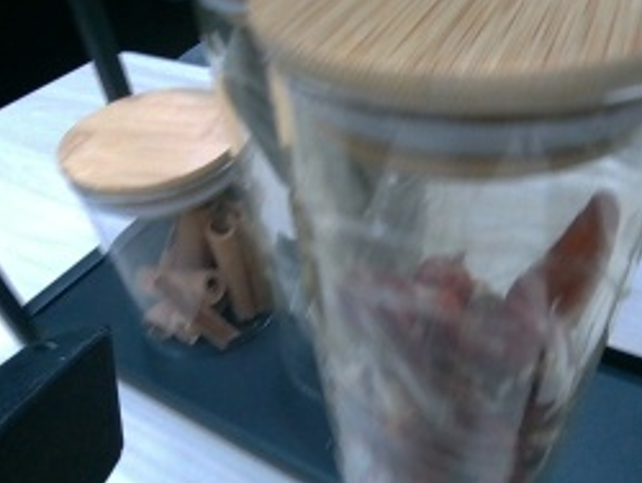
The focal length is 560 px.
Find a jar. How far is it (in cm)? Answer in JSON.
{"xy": [145, 152], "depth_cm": 18.6}
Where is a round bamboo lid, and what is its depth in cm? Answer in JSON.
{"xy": [450, 55], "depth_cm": 6.2}
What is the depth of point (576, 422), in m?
0.198
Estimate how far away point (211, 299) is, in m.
0.221
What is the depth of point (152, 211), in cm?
18.3
